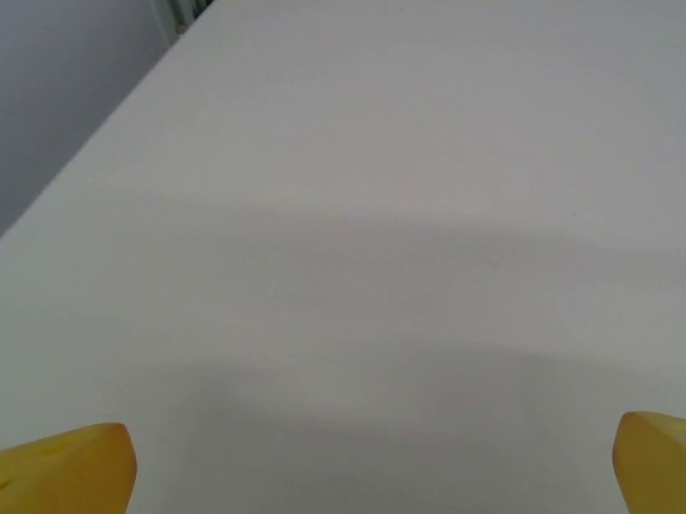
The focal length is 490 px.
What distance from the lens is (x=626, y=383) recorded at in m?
0.170

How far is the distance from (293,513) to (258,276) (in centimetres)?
10.1

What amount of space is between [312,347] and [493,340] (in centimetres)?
7.1

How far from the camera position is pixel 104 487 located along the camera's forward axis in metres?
0.086

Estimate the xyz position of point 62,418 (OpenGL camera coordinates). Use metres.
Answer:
(-0.103, -0.059, -0.177)

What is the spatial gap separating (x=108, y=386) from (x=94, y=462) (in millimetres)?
112

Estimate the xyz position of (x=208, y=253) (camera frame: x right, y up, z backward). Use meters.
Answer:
(-0.063, 0.001, -0.229)

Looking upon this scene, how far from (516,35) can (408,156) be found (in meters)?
0.176

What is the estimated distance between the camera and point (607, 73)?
0.317 m

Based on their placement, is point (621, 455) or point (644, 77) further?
point (644, 77)

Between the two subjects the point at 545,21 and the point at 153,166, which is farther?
the point at 545,21

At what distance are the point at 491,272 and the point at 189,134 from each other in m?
0.200

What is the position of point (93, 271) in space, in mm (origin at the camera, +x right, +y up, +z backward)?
(-116, -7, -227)

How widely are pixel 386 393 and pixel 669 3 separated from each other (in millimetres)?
417

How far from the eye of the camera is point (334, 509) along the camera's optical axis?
0.149 metres

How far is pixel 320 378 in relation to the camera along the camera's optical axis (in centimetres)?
18.0

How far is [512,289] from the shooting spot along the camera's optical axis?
202 millimetres

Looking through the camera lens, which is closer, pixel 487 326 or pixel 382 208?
pixel 487 326

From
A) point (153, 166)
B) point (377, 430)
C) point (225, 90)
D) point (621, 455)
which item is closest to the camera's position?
point (621, 455)

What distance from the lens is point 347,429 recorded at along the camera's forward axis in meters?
0.166

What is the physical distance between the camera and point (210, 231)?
0.785ft

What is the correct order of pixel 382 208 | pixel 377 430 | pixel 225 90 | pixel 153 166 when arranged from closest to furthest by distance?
1. pixel 377 430
2. pixel 382 208
3. pixel 153 166
4. pixel 225 90

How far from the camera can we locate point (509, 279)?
20.6 centimetres
